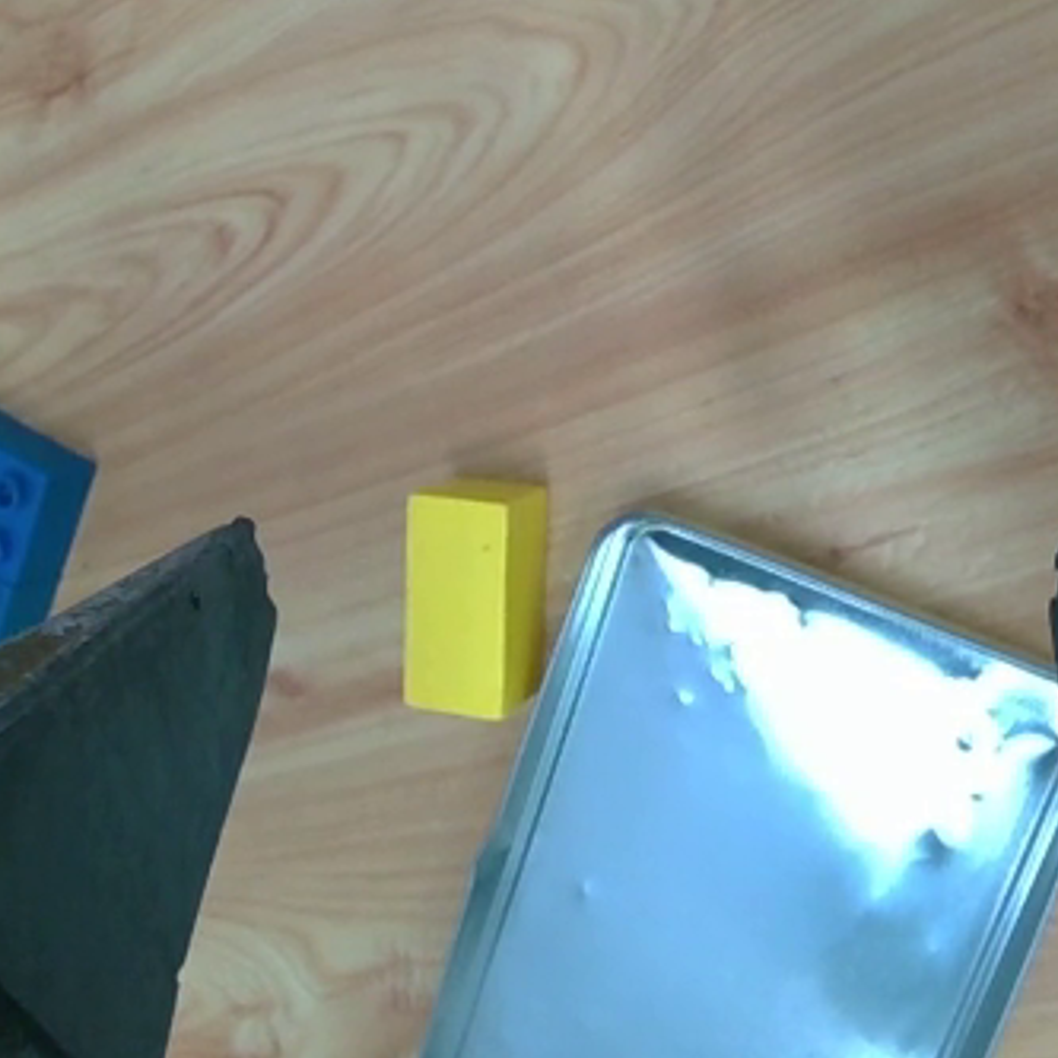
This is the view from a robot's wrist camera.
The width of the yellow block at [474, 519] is 3.0 centimetres.
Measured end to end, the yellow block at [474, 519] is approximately 5.4 centimetres.
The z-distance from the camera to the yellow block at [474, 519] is 30.5 centimetres.
